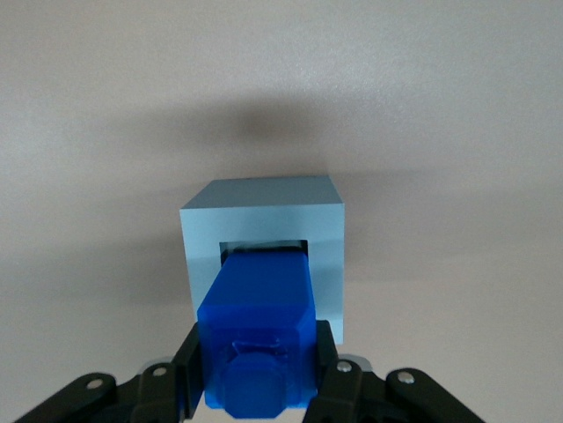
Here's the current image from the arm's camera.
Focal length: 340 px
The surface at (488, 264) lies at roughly 27.6 cm from the camera.
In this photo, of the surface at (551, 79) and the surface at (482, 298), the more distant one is the surface at (482, 298).
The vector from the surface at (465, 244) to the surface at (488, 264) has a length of 2.8 cm.
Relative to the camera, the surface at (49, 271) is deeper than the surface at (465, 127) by 3.9 cm.
